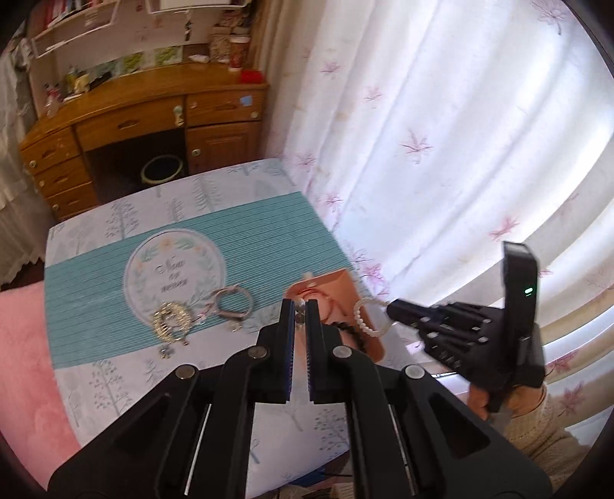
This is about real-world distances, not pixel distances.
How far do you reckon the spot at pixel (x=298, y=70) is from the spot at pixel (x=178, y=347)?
Roughly 82.2 cm in a straight line.
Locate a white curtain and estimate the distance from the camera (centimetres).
(x=441, y=134), 33.4 cm
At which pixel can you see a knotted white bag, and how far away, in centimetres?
I don't see the knotted white bag anywhere in the frame.
